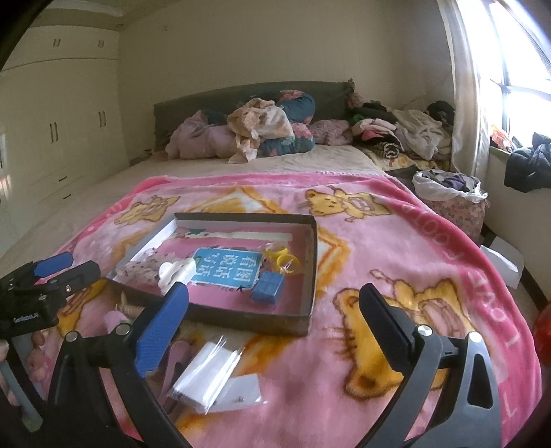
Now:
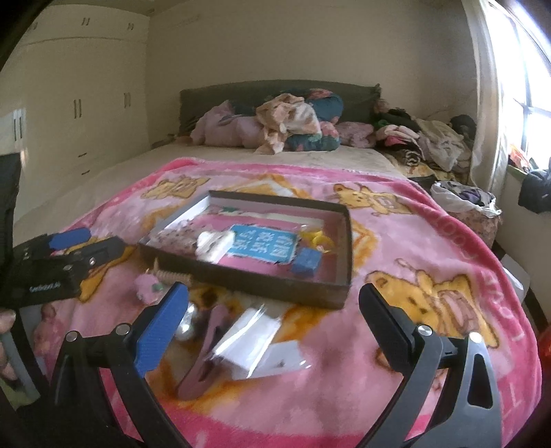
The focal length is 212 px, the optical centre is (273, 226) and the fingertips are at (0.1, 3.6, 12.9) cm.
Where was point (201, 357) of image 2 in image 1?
[163, 394]
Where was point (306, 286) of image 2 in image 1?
[264, 317]
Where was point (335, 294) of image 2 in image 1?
[296, 323]
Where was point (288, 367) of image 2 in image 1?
[246, 403]
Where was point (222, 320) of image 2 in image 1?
[183, 355]
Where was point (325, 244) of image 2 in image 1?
[290, 263]
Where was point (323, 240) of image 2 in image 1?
[288, 259]
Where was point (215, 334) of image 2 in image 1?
[175, 371]
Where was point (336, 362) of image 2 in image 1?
[299, 394]
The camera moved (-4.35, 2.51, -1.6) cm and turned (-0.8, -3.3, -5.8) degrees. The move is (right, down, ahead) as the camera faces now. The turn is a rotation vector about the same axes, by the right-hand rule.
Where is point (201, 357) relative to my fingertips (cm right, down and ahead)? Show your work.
Same point in image 1: (163, 394)
Lens distortion: too large to triangulate
Estimated depth ~ 14.8 cm
Right of the camera ~ -6.1 cm
Down from the camera ~ 11.2 cm
Offset = (right, down, depth) - fingertips = (-6.1, 11.2, 14.8) - (0.1, 3.6, 12.9) = (-6.2, 7.6, 1.9) cm
If I closed now, would that point be between the fingertips? no
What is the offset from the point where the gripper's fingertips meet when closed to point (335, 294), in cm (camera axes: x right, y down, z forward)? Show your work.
Same point in image 1: (296, 323)
Lens distortion: too large to triangulate
Estimated depth ~ 21.4 cm
Right of the camera ~ 6.8 cm
Down from the camera ~ 7.4 cm
Offset = (right, down, depth) - fingertips = (6.8, 7.4, 21.4) - (0.1, 3.6, 12.9) = (6.7, 3.8, 8.5) cm
If I closed now, would that point be between the fingertips? no
